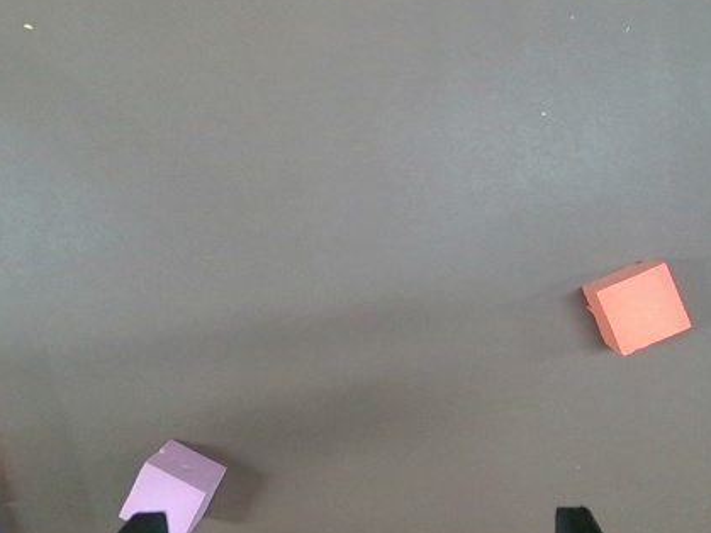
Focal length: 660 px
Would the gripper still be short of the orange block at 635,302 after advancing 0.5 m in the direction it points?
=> no
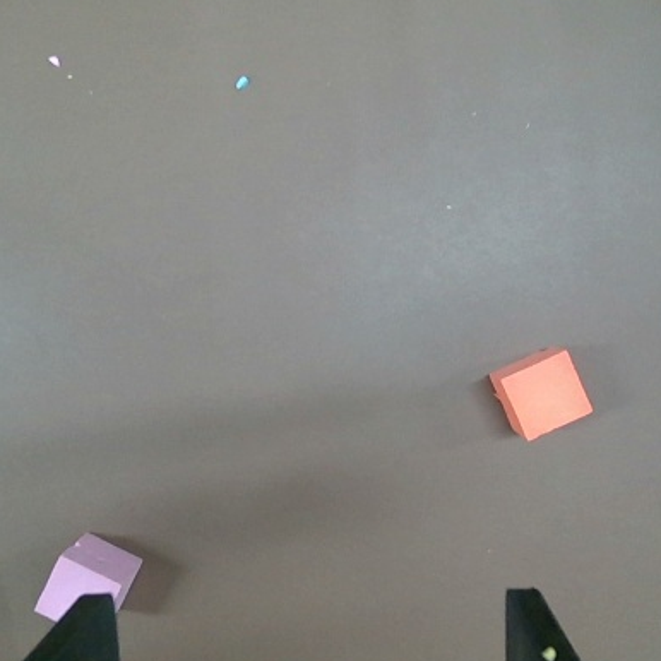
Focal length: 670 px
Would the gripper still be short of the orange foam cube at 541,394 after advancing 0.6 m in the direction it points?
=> no
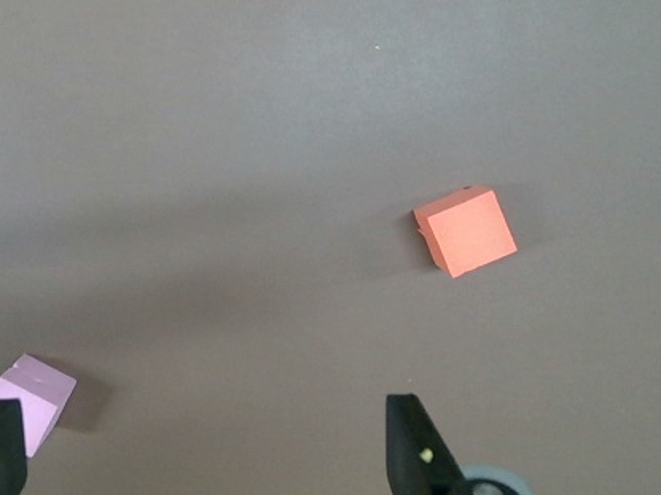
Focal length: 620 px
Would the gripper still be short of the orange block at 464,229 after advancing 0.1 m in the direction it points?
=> yes
